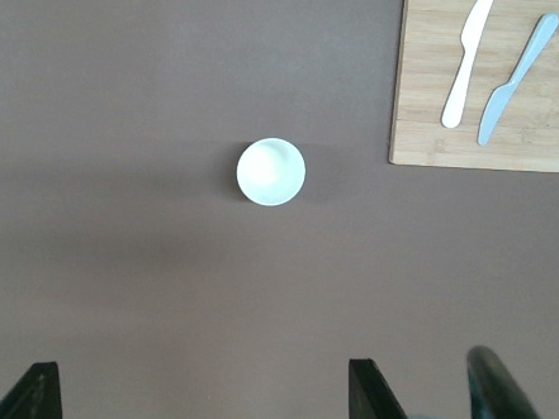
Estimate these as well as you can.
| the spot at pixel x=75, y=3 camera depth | 22.3 inches |
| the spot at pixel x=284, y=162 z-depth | 23.3 inches |
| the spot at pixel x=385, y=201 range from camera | 25.8 inches |
